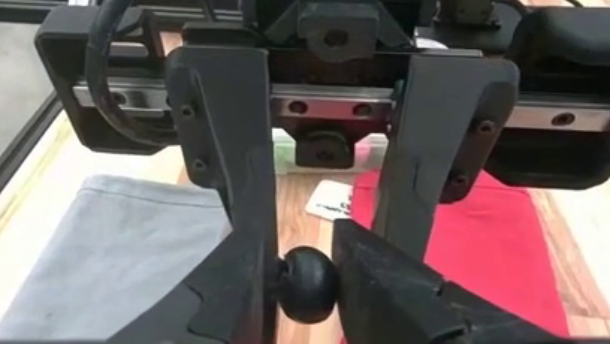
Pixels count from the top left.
What depth does the camera see point (x=535, y=102) at? In cm, please.
About 15.2 cm
What is the range offset of point (x=132, y=121) behind point (x=410, y=272)? In cm, please.
About 8.1 cm
What is the Euclidean distance between point (x=592, y=123) and point (x=132, y=121)? In cm, please.
About 14.7 cm
What's the range from the camera to point (x=399, y=343)? In cm, please.
About 7.3 cm
How far is point (x=39, y=80) from me, looking through this camera? In cm, please.
About 181.2 cm
